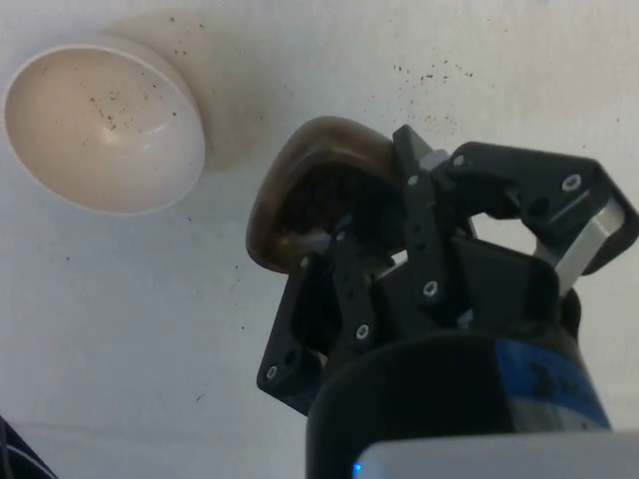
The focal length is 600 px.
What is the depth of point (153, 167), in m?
0.426
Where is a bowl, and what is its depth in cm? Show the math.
Position in the image: (103, 124)
Edge pixels: (15, 153), (194, 103)
Size in pixels = sqrt((194 - 15)^2 + (153 - 103)^2) = 186 px
Real size: about 11.9 cm
Depth = focal length * real size / size in pixels = 600 * 11.9 / 186 = 38.4 cm
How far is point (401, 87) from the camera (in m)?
0.409
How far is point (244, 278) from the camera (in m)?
0.531
